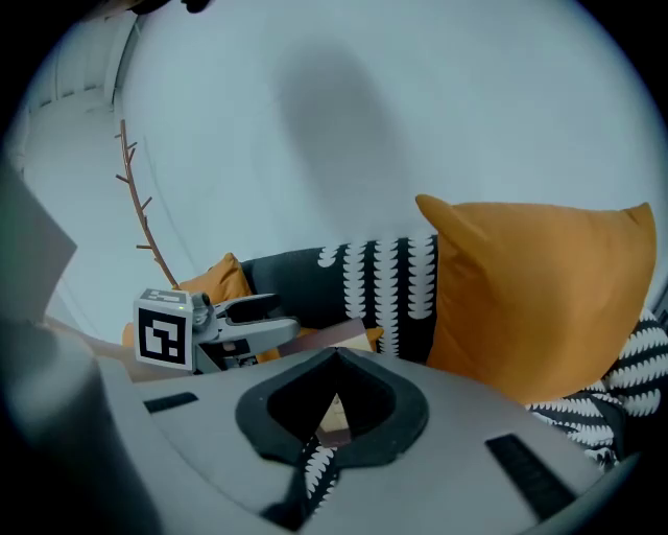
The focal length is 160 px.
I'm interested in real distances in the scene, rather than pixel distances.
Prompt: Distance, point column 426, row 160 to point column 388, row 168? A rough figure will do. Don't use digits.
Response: Seventy-three millimetres

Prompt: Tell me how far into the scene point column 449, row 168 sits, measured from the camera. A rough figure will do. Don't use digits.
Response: Two hundred twenty-four millimetres

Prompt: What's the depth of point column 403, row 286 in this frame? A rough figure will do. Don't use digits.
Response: Two hundred ninety-five millimetres

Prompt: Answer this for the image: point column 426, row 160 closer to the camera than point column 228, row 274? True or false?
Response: True

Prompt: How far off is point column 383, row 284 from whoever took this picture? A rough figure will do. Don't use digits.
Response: Three hundred thirteen millimetres

